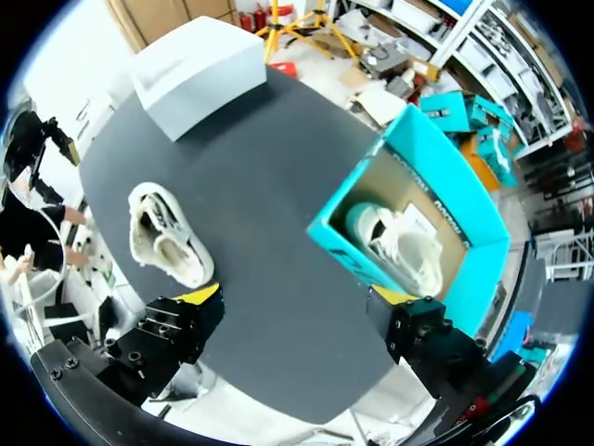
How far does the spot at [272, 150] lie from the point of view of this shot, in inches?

15.8 in

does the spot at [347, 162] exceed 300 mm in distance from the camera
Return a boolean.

True

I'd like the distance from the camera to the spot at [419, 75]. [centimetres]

109.7 cm

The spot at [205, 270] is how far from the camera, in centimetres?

32.6 cm

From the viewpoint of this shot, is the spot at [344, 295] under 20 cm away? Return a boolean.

False

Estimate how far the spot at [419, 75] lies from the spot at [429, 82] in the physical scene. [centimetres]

10.3 cm

